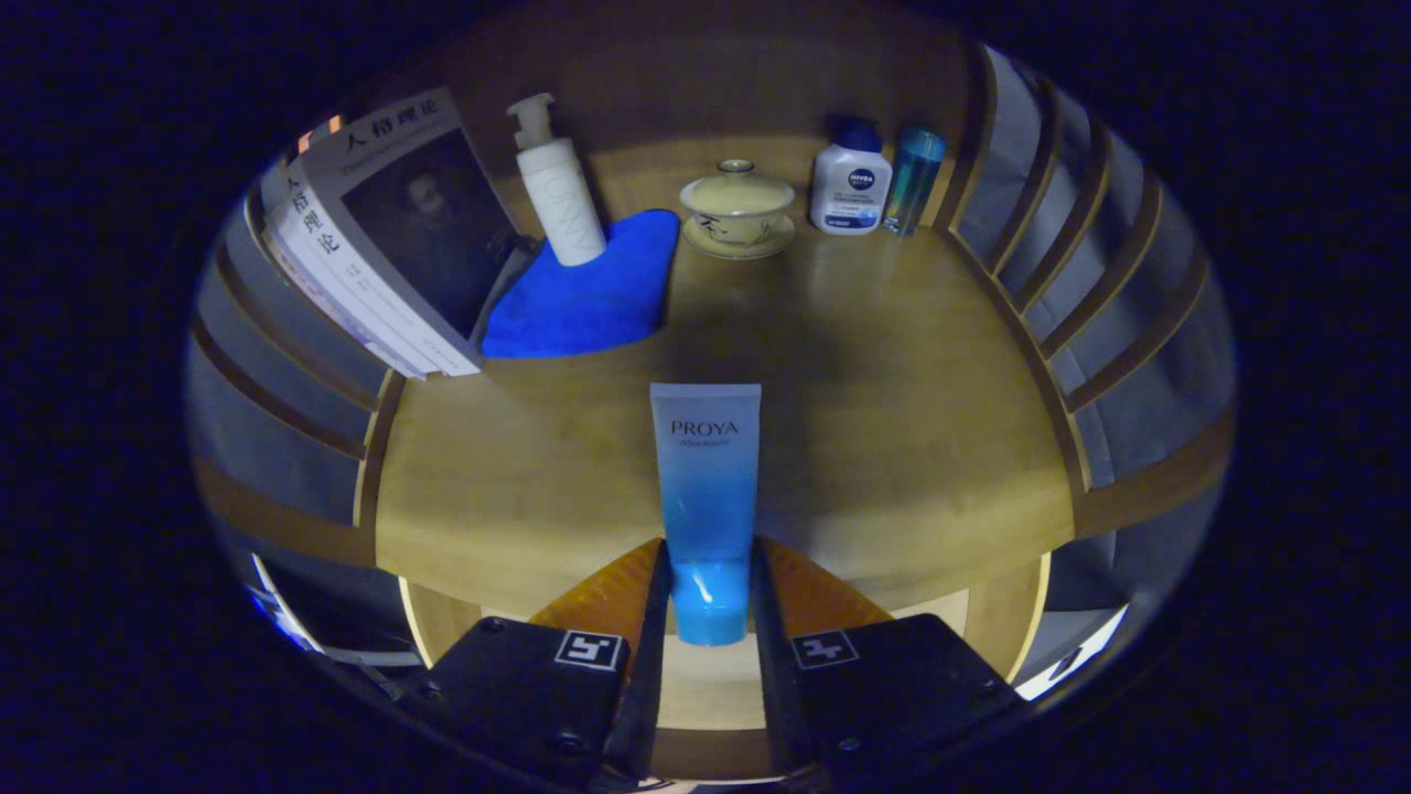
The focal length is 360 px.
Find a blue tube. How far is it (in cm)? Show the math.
Location: (706, 496)
Edge pixels: (662, 514), (755, 515)
Apparent size = √((755 − 662)² + (515 − 514)²) = 93 px
Real size ≈ 3.3 cm
Distance = focal length × real size ÷ apparent size = 360 × 3.3 ÷ 93 = 12.8 cm
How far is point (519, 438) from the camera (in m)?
0.194
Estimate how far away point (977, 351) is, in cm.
20.2
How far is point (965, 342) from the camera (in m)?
0.206
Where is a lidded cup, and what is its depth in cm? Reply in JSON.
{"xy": [735, 210], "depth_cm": 19.8}
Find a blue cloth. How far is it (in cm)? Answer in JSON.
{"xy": [589, 299], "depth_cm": 22.3}
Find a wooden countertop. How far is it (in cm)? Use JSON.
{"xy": [903, 386], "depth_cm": 19.4}
